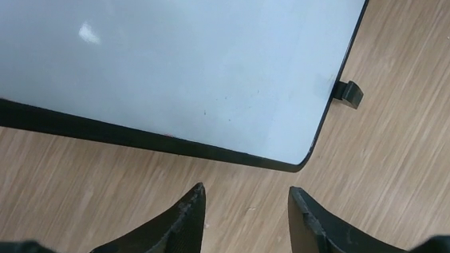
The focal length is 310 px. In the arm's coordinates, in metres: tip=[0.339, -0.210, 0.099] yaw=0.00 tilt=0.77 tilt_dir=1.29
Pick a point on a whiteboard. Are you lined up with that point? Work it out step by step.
Whiteboard: at (220, 53)
Spot straight below the gripper: (219, 162)
Gap right in the picture ≈ -0.016 m
Gap up in the picture ≈ 0.060 m
Picture right, in the arm's axes = (cos(yaw), sin(yaw)) = (cos(0.00), sin(0.00)) = (1.000, 0.000)
Picture up, in the arm's axes = (-sin(yaw), cos(yaw)) = (0.000, 1.000)
Move = gap right × picture right + gap up × picture up = -0.016 × (1.000, 0.000) + 0.060 × (0.000, 1.000) = (-0.016, 0.060) m
New position = tip + move = (0.339, -0.210) + (-0.016, 0.060) = (0.323, -0.150) m
Length of the move = √((-0.016)² + 0.060²) = 0.062 m
Lined up (within 0.02 m)? 0.062 ≥ 0.02, so no
